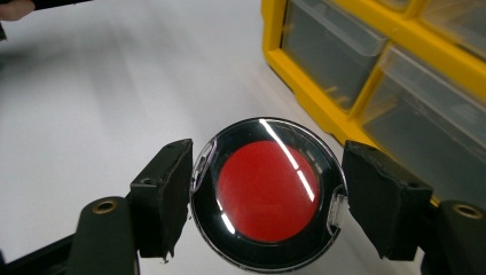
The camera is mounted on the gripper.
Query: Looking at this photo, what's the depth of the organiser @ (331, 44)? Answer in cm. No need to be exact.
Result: 22 centimeters
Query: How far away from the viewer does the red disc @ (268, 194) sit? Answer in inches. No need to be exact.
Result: 3 inches
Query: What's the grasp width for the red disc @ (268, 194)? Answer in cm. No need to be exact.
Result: 3 centimeters
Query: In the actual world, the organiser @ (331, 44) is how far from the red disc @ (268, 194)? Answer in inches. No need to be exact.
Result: 7 inches
